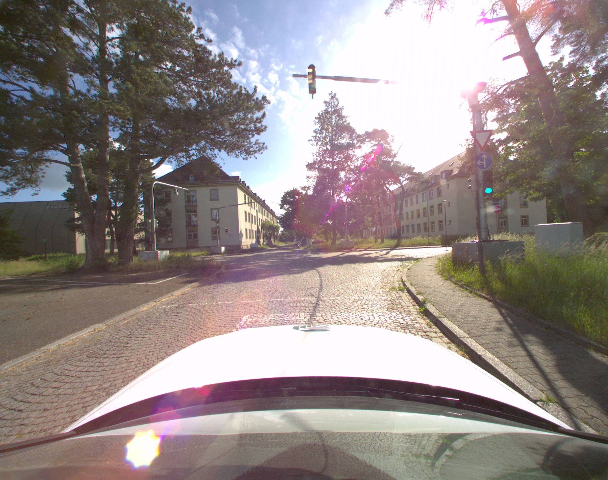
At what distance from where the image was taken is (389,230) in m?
75.3

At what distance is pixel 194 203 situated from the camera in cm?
4438

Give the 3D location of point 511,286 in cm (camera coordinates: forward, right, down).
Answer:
(458, 409, 95)

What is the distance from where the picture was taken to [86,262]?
1470cm

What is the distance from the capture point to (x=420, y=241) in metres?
28.9

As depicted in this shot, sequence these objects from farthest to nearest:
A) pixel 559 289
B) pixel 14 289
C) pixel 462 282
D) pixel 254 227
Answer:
pixel 254 227, pixel 14 289, pixel 462 282, pixel 559 289

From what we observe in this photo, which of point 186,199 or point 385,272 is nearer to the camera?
point 385,272

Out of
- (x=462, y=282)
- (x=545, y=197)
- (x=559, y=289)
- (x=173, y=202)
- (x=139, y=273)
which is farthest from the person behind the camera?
(x=173, y=202)

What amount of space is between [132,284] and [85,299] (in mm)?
2278

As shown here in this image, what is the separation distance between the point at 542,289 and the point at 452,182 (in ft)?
153

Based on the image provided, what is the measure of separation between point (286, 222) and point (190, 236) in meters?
18.8

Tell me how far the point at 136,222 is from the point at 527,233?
21120mm

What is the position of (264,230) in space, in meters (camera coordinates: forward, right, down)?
(61.79, -11.85, -2.32)

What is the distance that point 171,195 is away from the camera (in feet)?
132

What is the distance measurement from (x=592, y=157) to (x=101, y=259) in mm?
24125

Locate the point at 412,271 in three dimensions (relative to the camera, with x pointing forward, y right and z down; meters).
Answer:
(9.27, 4.23, 1.32)

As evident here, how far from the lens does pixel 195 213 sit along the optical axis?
133ft

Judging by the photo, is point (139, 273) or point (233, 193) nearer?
point (139, 273)

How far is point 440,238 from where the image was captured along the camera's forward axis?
96.9 ft

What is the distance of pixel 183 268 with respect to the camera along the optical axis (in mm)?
12654

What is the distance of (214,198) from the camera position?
41.8 meters

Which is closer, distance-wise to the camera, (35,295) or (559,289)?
(559,289)

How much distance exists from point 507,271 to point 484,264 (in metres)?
1.01
